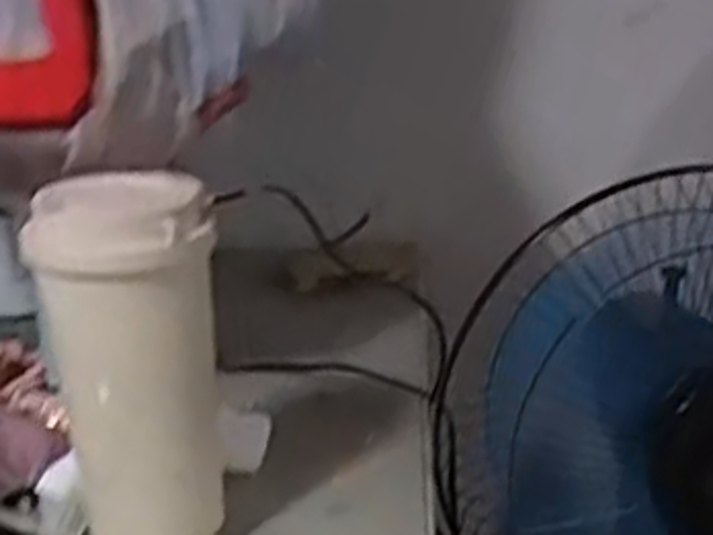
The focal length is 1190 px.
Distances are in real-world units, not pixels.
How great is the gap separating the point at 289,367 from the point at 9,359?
0.184 metres

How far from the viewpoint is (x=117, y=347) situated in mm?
577

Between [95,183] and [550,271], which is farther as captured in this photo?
[550,271]

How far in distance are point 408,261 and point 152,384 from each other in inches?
22.60

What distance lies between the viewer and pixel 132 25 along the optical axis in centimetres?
64.4

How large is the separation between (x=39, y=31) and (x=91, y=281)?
0.148 m

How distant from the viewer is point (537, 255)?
73.4 centimetres

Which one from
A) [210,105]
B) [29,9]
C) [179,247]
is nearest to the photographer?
[179,247]

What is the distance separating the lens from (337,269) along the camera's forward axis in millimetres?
1034

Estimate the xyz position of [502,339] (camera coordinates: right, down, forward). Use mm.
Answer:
(95, 47, 765)

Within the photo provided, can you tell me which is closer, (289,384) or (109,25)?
(109,25)

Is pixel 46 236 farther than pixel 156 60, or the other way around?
pixel 156 60

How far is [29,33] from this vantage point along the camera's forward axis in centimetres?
62.9

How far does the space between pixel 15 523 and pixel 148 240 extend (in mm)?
192

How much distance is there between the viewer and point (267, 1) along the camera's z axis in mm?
689

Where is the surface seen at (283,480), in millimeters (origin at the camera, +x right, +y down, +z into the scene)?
(-47, 139, 789)

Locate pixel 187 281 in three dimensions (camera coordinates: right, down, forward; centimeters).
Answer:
(-7.9, 0.7, 57.8)

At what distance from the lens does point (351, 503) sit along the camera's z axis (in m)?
0.660

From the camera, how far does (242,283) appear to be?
1.063 metres

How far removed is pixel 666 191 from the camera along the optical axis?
0.684m

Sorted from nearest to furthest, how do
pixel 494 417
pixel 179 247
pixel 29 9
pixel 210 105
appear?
pixel 179 247 → pixel 29 9 → pixel 210 105 → pixel 494 417

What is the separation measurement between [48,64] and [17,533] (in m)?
0.246

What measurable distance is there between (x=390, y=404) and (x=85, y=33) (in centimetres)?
31.3
